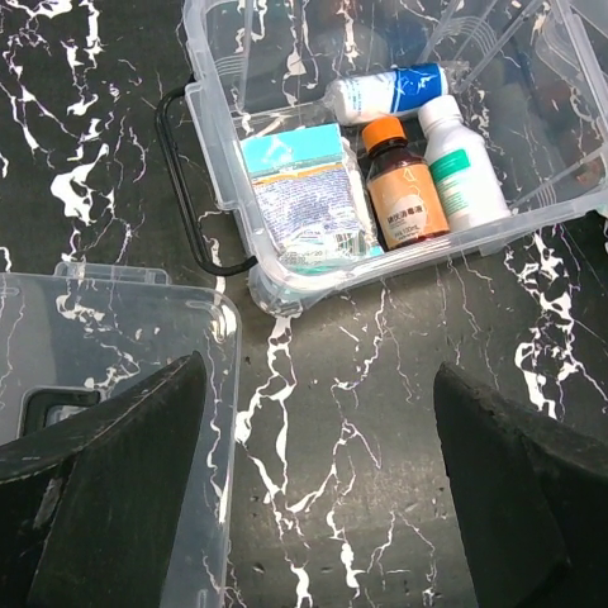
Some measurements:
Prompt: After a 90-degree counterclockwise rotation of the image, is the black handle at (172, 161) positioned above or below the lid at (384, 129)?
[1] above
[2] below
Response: 2

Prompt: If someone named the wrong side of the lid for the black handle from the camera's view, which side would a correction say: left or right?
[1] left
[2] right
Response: 1

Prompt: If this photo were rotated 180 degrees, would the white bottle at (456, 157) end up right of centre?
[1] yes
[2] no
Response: 2

